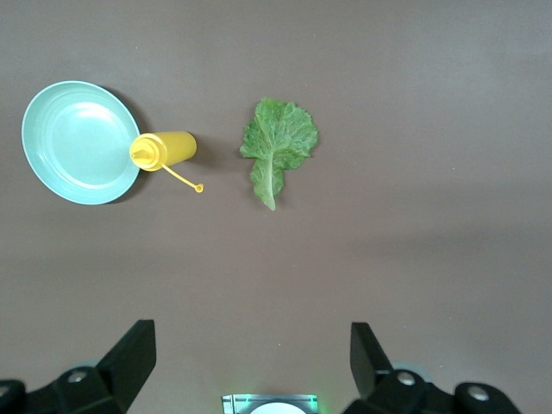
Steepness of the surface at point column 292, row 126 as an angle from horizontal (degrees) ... 13
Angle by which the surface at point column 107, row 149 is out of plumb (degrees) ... 89
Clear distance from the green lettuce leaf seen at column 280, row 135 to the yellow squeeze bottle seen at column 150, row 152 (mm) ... 66
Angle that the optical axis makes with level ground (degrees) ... 75
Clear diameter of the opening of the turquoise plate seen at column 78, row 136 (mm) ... 186
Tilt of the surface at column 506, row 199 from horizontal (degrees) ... 0
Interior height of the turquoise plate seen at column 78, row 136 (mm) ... 17
